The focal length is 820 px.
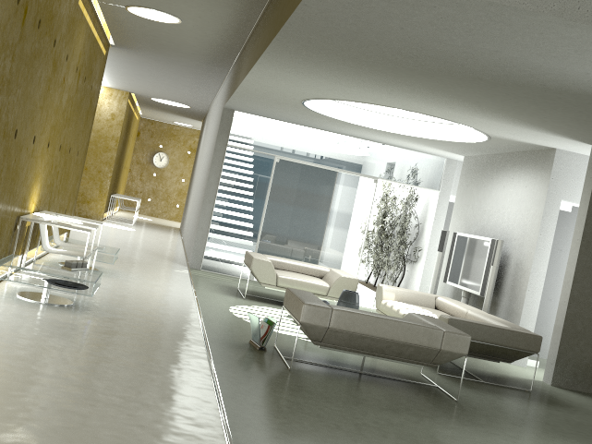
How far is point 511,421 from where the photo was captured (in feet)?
22.1

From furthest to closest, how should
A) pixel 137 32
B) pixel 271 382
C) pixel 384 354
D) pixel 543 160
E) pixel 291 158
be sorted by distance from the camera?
pixel 291 158 > pixel 137 32 > pixel 543 160 > pixel 384 354 > pixel 271 382

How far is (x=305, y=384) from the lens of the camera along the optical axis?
6.39 meters

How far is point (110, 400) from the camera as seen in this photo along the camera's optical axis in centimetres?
478

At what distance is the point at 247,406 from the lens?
533 cm

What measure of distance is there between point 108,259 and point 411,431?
5795mm

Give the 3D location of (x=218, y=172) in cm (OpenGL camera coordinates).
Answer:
(-128, 82, -1345)

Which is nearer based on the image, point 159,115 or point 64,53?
point 64,53

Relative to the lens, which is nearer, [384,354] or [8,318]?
[8,318]

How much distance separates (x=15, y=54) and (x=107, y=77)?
1177cm

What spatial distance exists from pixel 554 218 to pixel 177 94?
34.8 feet

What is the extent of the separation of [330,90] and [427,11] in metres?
4.06

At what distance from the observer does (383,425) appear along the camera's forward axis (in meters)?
5.65

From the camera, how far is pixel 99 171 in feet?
66.0

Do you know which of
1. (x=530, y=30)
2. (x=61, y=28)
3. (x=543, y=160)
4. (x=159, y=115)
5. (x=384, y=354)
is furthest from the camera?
(x=159, y=115)

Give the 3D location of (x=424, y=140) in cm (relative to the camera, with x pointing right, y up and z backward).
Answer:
(191, 121, -1223)

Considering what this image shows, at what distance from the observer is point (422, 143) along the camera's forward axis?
1265 centimetres

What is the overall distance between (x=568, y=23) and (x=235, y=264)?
934cm

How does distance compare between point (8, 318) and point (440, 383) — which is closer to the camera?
point (8, 318)

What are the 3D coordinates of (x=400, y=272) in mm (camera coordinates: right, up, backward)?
(1912, -929, -15157)

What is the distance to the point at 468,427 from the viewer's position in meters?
6.14

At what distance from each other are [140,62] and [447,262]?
6.46m

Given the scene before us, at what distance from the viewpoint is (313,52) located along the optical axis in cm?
719
